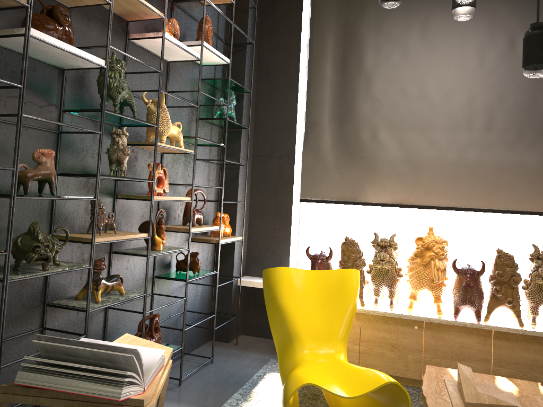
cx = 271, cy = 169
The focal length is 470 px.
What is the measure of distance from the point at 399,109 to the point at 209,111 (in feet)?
5.51

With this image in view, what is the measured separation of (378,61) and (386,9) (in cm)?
48

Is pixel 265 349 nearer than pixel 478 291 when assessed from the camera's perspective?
No

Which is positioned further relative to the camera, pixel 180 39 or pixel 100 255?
pixel 180 39

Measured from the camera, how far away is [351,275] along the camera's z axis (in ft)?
9.94

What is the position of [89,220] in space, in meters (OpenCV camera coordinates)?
(-1.05, 0.29, 2.71)

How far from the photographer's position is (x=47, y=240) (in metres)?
2.09

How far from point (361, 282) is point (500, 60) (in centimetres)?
220

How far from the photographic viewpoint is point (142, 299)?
3.23 m

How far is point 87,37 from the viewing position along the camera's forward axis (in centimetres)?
264

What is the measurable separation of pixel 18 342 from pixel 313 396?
1.88 metres

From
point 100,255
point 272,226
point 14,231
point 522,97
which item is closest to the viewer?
point 14,231

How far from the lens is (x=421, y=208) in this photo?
13.3 feet

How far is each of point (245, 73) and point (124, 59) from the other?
1.59 metres

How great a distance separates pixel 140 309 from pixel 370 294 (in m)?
1.83

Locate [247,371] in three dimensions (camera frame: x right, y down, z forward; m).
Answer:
(-0.18, 1.54, 3.57)

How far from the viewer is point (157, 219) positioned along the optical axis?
3.10 m

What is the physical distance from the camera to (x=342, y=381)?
252 centimetres

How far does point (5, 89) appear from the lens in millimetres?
2148

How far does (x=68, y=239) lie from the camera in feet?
7.73

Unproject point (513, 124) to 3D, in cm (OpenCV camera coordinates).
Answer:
(200, -37, 388)

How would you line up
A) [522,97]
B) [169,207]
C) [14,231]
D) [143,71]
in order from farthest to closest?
[522,97] > [169,207] > [143,71] > [14,231]

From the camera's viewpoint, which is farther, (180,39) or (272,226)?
(272,226)
